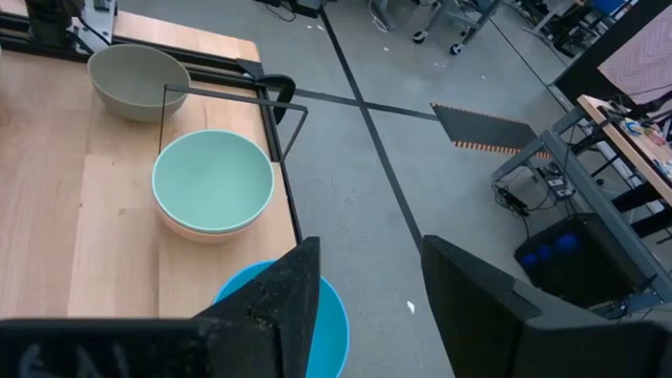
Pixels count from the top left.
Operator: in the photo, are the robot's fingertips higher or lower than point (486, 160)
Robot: lower
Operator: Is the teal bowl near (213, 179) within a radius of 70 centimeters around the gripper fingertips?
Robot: yes
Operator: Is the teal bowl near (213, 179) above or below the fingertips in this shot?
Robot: above
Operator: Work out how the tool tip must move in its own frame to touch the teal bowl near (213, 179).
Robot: 18.7 centimeters to the left / 9.7 centimeters down / 36.1 centimeters forward
